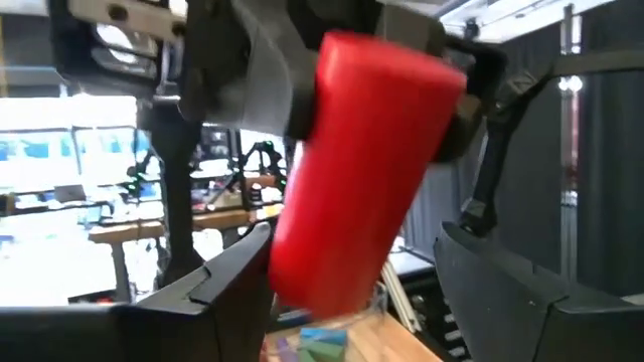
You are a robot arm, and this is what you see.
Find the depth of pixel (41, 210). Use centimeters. ~309.9 centimeters.
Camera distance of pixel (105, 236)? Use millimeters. ~1728 millimeters.
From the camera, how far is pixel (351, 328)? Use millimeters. ~574 millimeters.
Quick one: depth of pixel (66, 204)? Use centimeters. ~315.9 centimeters.
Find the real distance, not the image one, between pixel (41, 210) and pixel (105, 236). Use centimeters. ~206.9 centimeters.
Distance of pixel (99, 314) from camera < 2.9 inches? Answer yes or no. Yes.
